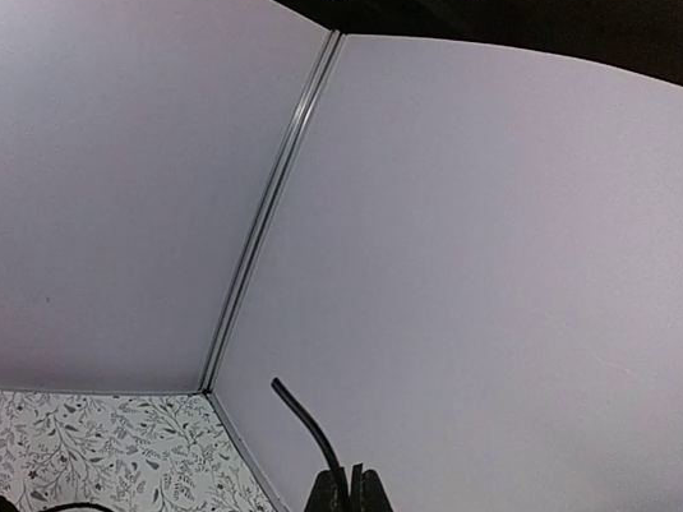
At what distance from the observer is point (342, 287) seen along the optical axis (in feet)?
2.551

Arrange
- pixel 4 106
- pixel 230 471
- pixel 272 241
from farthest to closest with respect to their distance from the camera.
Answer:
1. pixel 272 241
2. pixel 230 471
3. pixel 4 106

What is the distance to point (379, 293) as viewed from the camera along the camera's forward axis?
27.96 inches

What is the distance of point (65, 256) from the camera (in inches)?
30.08

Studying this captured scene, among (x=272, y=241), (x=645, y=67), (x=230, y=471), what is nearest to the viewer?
(x=230, y=471)

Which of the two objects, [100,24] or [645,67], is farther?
[645,67]

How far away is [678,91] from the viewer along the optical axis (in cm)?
38.3

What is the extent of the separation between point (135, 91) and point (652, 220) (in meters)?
0.850

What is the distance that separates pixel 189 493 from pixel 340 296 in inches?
19.20

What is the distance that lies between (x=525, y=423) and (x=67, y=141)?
879mm

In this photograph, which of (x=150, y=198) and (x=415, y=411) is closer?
(x=415, y=411)

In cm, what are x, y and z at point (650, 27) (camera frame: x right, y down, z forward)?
(228.6, -170.9, 235.8)

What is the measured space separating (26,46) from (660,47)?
3750 mm

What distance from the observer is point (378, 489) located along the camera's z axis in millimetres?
81

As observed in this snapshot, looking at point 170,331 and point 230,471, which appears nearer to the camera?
point 230,471

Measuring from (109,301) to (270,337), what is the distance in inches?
14.51

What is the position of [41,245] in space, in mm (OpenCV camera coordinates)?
(-597, -23, 726)

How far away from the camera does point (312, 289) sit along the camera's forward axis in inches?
33.01

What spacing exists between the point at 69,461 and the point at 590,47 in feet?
13.114

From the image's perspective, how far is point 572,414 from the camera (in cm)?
44.5

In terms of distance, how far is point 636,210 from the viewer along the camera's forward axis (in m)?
0.422

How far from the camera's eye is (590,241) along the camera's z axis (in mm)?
462

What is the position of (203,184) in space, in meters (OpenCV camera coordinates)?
(-0.293, -0.153, 0.888)
